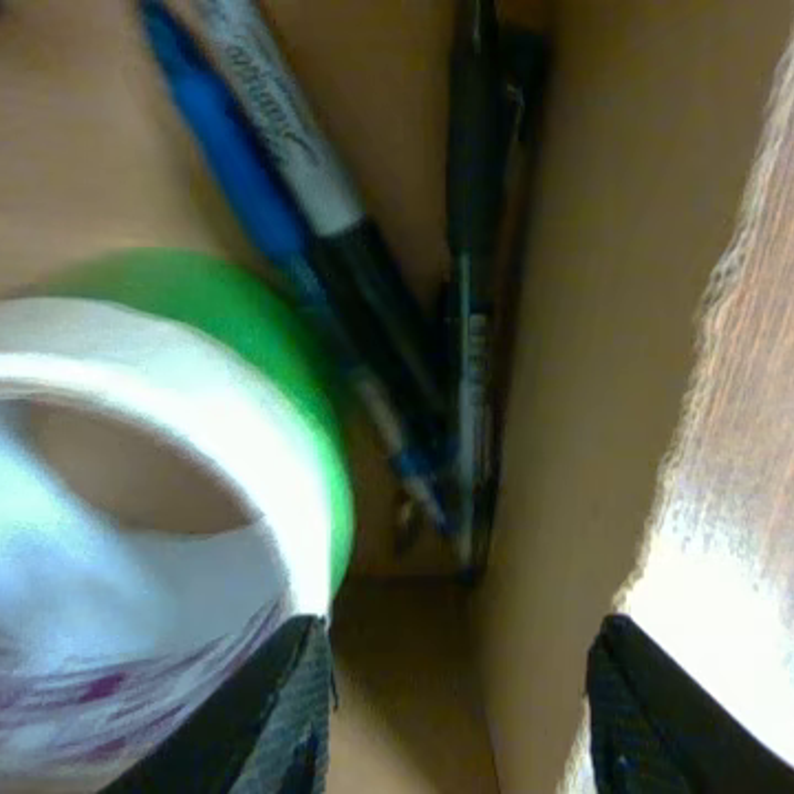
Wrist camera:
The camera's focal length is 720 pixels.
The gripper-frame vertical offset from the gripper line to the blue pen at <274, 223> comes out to 1.4 in up.
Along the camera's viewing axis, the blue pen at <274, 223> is 6.5 in out.
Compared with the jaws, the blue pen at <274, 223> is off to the left.
